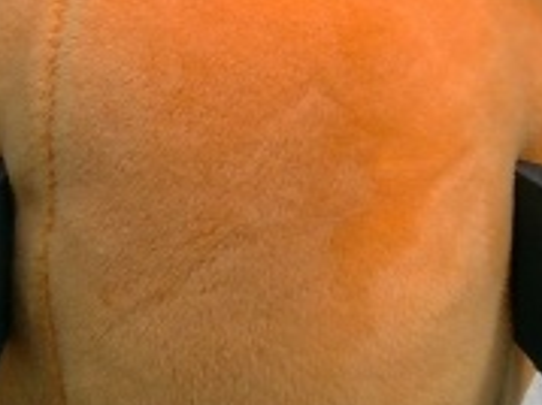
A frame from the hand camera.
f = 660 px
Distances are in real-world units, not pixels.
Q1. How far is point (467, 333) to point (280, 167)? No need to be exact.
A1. 3 centimeters

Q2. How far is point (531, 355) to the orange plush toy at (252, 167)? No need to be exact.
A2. 4 centimeters

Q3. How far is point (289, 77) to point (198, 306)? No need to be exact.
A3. 3 centimeters

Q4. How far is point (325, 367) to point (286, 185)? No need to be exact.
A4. 2 centimeters

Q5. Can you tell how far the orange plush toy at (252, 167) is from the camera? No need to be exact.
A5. 7 centimeters

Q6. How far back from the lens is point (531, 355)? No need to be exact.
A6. 9 centimeters

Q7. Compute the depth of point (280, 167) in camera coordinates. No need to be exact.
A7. 7 centimeters

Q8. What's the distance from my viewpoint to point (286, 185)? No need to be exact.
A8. 7 centimeters

